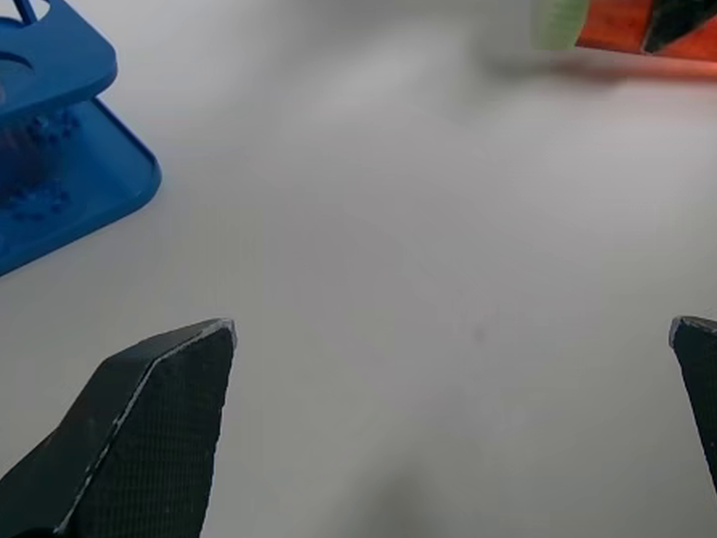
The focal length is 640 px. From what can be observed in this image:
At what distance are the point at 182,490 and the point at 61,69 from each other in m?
0.13

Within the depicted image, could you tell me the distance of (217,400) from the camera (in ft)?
0.30

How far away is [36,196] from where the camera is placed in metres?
0.19

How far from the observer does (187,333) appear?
3.51 inches

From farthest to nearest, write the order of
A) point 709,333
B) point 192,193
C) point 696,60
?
point 696,60 → point 192,193 → point 709,333

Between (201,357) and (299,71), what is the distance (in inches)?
6.67

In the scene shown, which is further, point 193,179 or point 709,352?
point 193,179

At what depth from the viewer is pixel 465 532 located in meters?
0.13

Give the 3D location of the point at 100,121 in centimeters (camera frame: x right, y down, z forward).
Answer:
(-8.4, -4.8, 21.5)

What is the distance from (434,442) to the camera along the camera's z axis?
0.14 m

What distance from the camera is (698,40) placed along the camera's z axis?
229 mm

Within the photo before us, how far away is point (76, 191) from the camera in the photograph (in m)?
0.19

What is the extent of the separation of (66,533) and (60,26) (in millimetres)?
164

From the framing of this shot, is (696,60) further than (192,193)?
Yes

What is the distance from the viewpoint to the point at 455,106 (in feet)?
0.73

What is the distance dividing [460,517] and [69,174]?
0.494ft

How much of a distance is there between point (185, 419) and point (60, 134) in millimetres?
155

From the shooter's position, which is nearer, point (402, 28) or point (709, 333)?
point (709, 333)

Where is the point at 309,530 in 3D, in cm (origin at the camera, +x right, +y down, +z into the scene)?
(-1.0, 5.3, 12.8)

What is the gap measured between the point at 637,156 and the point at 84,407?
0.19 m

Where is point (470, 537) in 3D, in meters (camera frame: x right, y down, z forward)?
(0.023, 0.055, 0.128)

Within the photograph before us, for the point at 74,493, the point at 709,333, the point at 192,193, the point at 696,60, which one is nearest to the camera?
the point at 74,493

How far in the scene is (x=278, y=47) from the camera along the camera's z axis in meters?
0.24
